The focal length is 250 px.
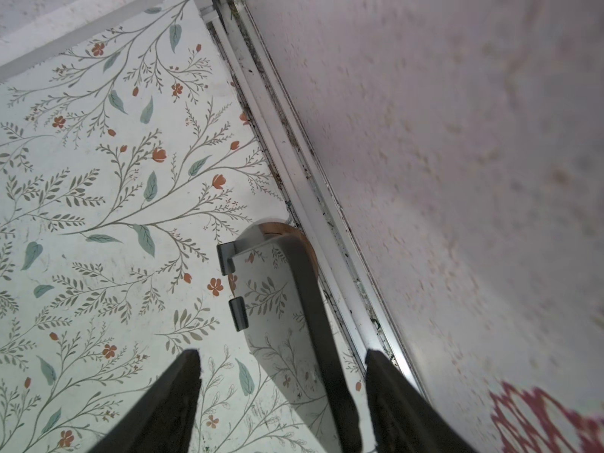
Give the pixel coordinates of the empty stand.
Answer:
(299, 299)

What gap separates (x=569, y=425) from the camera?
0.122 meters

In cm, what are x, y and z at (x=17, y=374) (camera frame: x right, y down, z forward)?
(-29.8, 14.6, 24.7)

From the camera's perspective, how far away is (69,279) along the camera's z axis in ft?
0.840

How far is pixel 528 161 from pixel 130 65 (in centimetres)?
36.8

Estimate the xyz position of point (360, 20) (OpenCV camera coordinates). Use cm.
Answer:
(3.0, -10.1, 13.2)

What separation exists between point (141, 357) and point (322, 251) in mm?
223

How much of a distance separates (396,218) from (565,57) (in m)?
0.130

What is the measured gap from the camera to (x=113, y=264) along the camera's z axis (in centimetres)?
25.9

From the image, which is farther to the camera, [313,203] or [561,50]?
[313,203]

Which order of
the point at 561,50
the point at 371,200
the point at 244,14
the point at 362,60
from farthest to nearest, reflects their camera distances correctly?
the point at 244,14, the point at 371,200, the point at 362,60, the point at 561,50

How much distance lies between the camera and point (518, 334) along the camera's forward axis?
126 millimetres

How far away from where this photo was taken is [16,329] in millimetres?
250

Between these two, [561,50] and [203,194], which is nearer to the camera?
[561,50]

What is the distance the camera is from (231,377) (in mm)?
256

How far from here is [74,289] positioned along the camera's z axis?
0.256 meters

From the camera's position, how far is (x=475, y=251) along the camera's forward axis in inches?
5.09

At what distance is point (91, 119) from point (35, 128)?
2.65 inches
